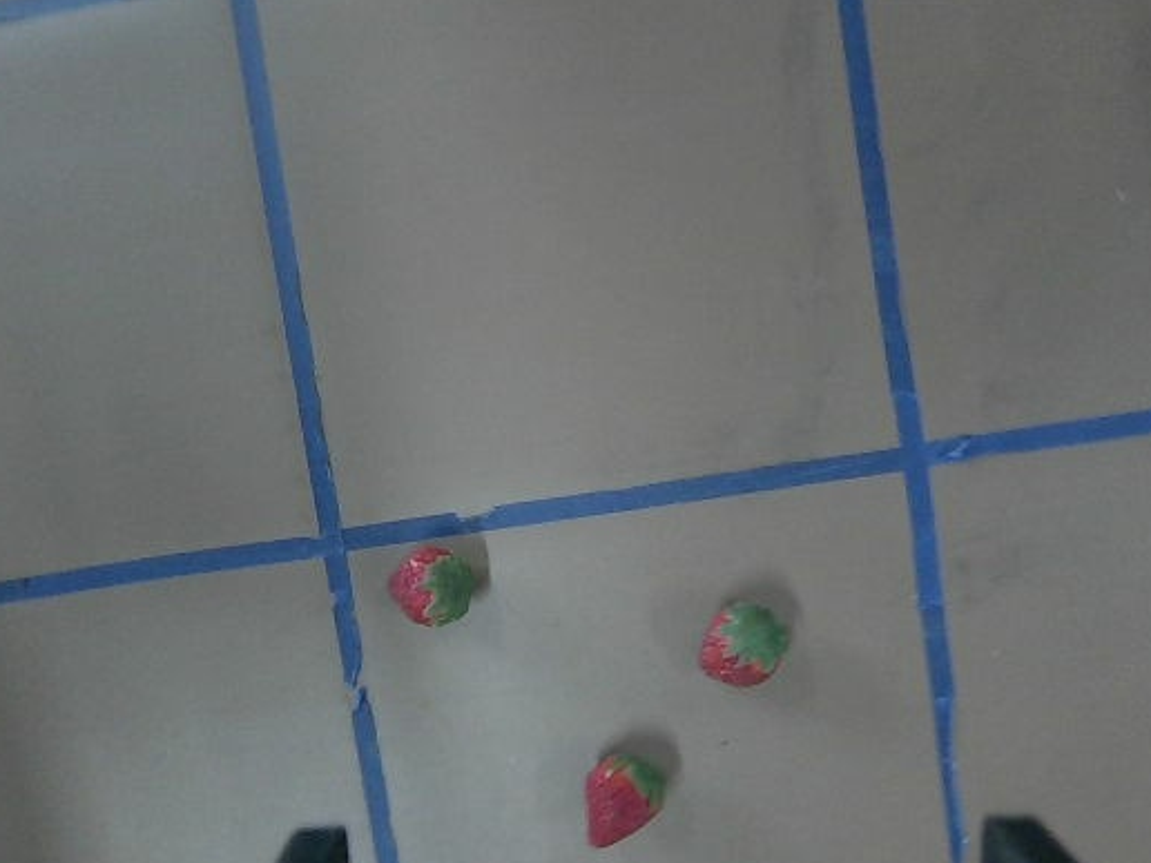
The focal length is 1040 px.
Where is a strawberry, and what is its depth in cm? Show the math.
Position in the image: (743, 645)
Opposite edges: (726, 682), (763, 608)
Size in pixels = √((763 − 726)² + (682 − 608)²) = 83 px
True size ≈ 3.3 cm
Depth = focal length × true size / size in pixels = 1040 × 3.3 / 83 = 41.3 cm
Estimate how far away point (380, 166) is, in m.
0.42
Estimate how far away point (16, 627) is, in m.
0.45
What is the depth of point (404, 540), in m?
0.44
